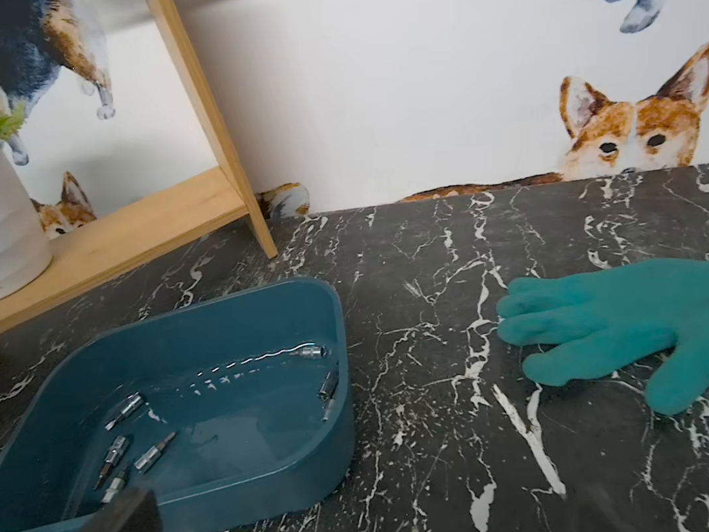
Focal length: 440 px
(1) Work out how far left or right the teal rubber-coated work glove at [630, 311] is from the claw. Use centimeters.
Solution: Right by 19 cm.
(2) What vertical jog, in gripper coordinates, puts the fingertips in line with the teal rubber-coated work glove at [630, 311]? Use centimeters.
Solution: Down by 9 cm.
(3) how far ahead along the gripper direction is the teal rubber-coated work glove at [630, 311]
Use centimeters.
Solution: Roughly 21 cm.
